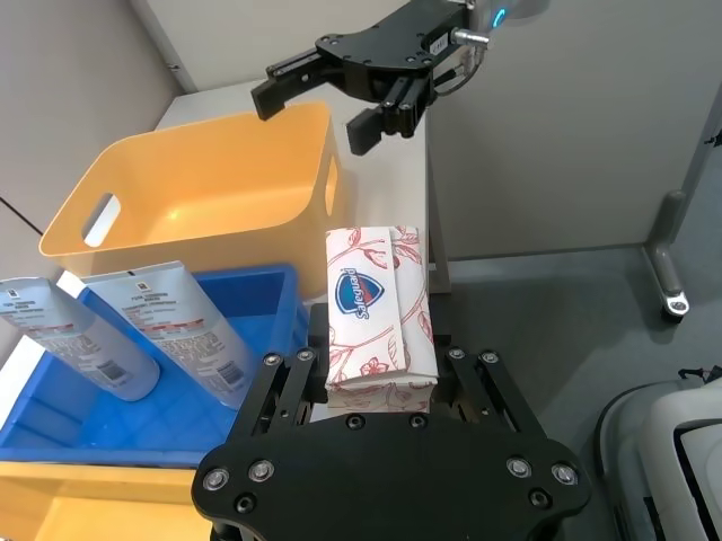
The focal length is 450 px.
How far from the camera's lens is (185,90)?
1.000 metres

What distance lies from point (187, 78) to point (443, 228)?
745mm

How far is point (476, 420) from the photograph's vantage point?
0.416 ft

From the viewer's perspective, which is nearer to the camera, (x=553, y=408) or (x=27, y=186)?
(x=27, y=186)

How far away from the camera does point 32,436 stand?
0.427m

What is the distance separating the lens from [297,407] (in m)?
0.132

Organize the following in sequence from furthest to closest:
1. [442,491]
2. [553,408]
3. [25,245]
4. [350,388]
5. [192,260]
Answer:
[553,408], [25,245], [192,260], [350,388], [442,491]

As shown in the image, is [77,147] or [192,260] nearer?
[192,260]

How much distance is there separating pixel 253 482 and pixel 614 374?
1259 millimetres

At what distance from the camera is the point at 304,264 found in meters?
0.483

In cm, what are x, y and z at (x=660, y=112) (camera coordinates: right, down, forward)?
(65.5, -34.8, 95.8)

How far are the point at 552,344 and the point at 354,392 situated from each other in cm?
121.9

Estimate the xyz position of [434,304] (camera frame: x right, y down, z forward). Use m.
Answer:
(0.233, 0.105, 1.388)

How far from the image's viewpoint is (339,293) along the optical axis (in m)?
0.157

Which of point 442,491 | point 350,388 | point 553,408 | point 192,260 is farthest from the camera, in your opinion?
point 553,408

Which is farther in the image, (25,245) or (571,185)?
(571,185)

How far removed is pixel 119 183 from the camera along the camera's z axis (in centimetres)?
61.6

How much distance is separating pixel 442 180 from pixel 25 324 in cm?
95.2

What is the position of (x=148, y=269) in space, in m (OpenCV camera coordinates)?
(-0.145, -0.001, 0.303)

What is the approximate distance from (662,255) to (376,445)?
1.420m

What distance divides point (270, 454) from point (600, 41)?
1021 mm

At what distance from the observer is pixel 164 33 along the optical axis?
0.894 metres

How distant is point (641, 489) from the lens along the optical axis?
852 mm
